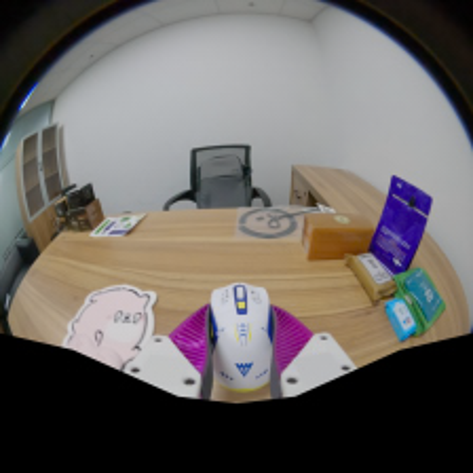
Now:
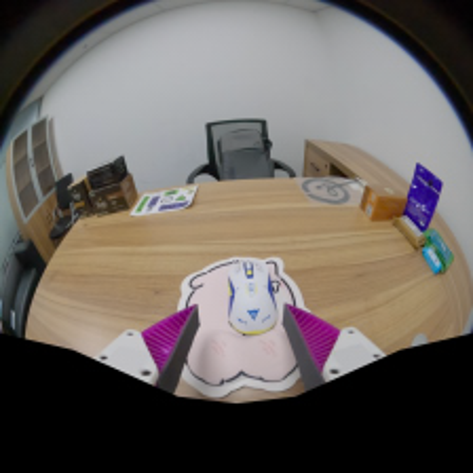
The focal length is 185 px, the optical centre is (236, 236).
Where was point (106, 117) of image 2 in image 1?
[108, 135]
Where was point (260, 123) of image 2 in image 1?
[244, 148]
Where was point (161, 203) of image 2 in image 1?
[113, 228]
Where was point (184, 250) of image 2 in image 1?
[103, 271]
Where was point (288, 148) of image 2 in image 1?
[279, 175]
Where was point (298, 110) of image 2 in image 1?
[291, 135]
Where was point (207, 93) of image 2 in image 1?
[199, 118]
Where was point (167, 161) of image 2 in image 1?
[161, 184]
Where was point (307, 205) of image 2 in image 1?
[229, 240]
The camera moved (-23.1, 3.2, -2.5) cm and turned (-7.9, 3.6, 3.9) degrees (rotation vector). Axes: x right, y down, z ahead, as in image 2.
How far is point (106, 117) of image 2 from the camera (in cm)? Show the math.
Same point in image 1: (108, 135)
Lens distortion: too large to triangulate
Depth ≈ 116.3 cm
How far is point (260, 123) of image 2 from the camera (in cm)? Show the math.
Same point in image 1: (244, 148)
Lens distortion: too large to triangulate
Depth ≈ 110.3 cm
